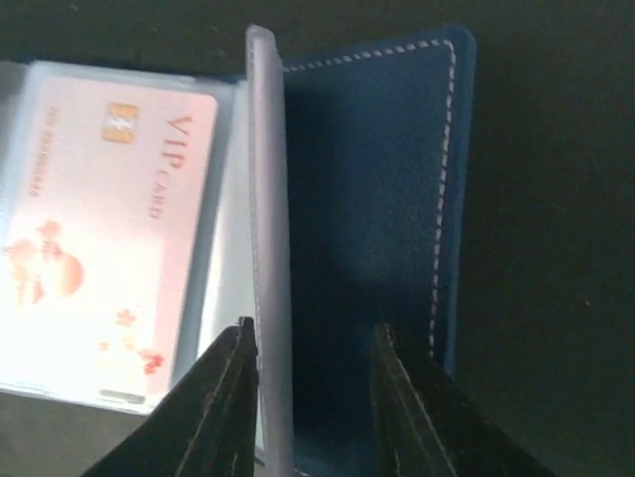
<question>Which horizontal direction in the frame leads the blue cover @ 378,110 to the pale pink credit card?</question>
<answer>Left</answer>
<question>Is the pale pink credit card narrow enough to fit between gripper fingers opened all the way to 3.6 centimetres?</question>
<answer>No</answer>
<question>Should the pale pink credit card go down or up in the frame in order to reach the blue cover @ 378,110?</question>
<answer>Up</answer>
